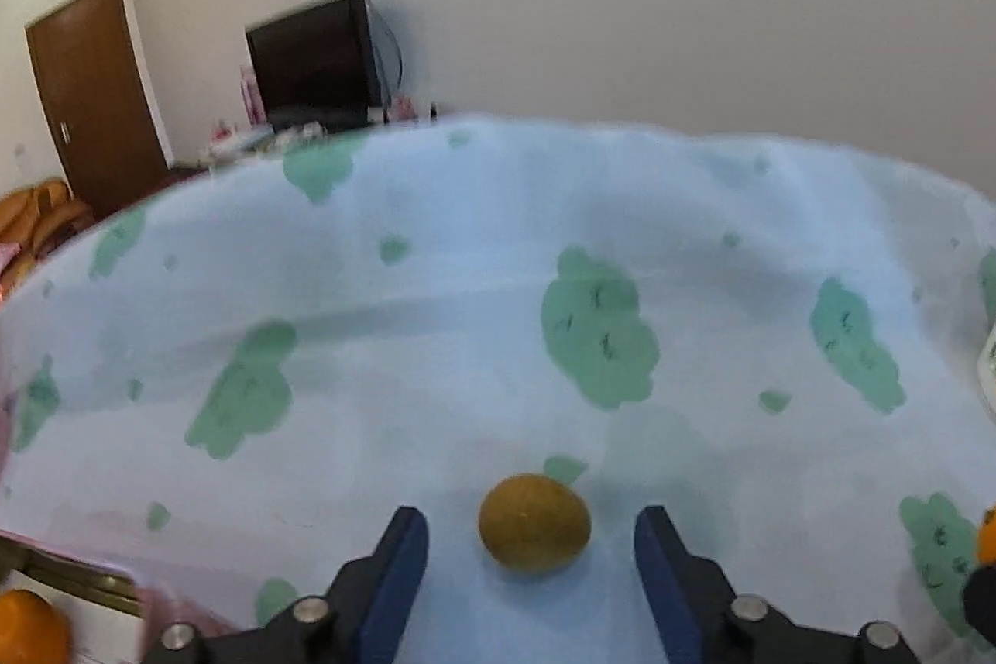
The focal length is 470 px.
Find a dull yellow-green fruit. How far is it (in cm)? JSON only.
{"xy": [532, 523], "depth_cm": 11.4}
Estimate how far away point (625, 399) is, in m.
0.16
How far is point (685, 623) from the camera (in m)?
0.07
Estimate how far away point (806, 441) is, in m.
0.15
